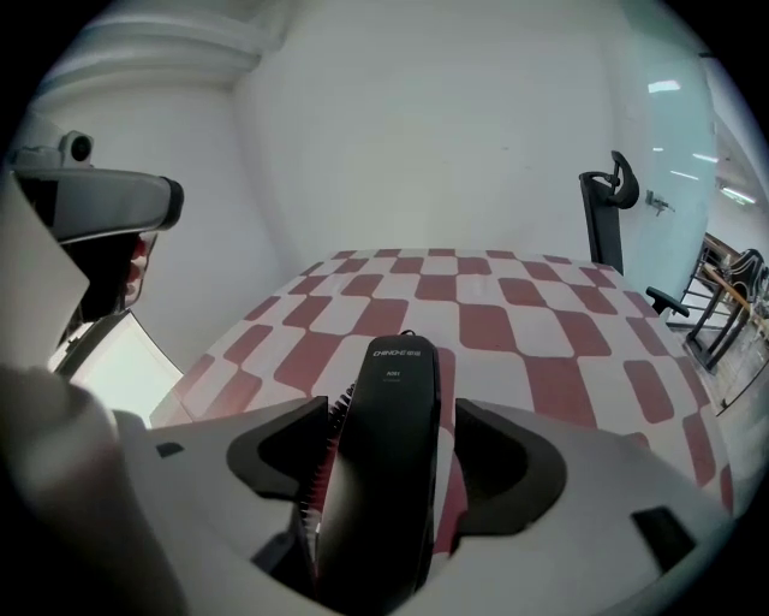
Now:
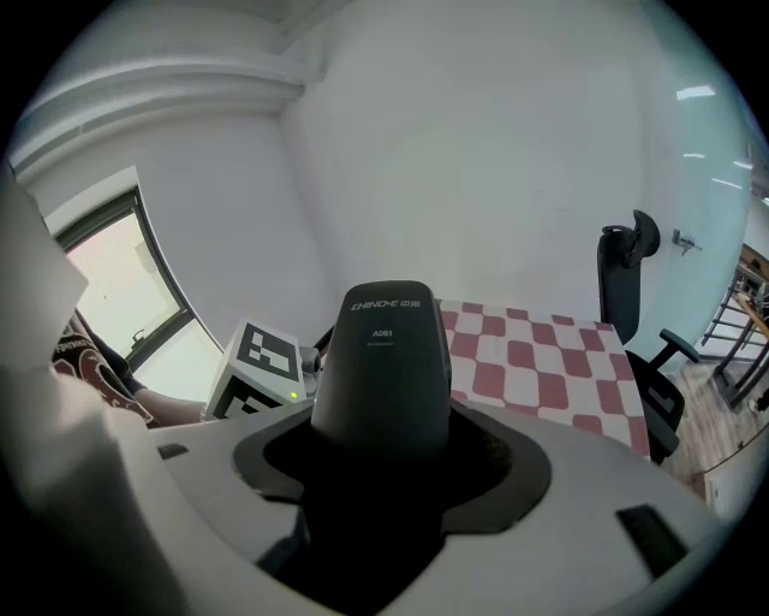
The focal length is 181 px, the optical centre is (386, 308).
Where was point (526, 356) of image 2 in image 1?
[530, 293]
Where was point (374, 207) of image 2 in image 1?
[325, 173]
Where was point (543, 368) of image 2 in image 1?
[556, 306]
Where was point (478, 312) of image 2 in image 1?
[450, 255]
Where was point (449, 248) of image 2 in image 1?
[410, 213]
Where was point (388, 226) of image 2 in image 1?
[341, 193]
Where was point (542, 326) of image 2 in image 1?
[536, 264]
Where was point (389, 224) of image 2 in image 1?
[342, 190]
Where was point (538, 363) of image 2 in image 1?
[548, 301]
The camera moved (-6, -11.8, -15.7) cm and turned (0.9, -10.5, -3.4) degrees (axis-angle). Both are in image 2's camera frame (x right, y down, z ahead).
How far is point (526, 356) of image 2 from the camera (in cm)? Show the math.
Same point in image 1: (530, 293)
Lens distortion: too large to triangulate
Depth ≈ 35.5 cm
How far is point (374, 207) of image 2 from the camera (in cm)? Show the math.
Same point in image 1: (325, 173)
Lens distortion: too large to triangulate
Depth ≈ 106.1 cm
